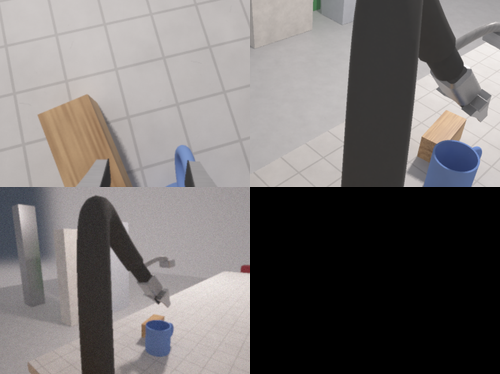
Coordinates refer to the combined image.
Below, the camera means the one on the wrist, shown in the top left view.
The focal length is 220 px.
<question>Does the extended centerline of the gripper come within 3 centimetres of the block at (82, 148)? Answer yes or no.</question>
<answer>no</answer>
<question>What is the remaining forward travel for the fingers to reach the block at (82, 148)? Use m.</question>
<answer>0.056</answer>
